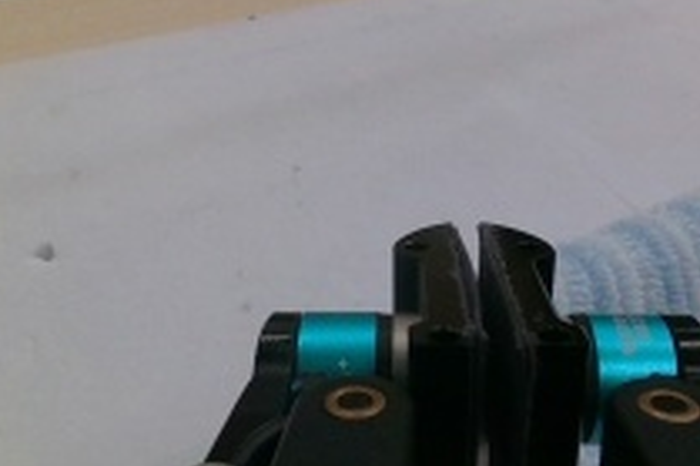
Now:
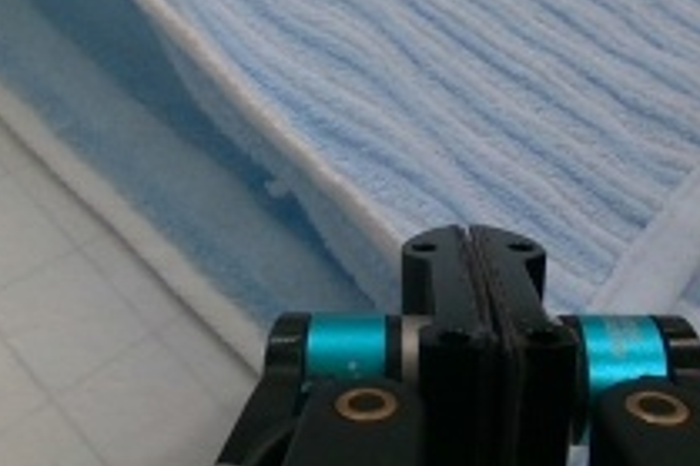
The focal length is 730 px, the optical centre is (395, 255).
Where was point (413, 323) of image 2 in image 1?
on the gripper
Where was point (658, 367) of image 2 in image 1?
on the gripper
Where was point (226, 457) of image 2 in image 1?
on the gripper
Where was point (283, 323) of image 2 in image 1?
on the gripper
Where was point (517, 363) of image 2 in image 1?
on the gripper
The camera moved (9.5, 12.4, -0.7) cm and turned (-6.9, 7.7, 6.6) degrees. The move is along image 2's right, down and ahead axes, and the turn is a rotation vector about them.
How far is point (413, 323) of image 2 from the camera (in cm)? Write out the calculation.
Match in image 1: it moves with the camera, so can't triangulate
Depth ≈ 8.7 cm
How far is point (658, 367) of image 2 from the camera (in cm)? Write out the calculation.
Match in image 1: it moves with the camera, so can't triangulate
Depth ≈ 8.2 cm
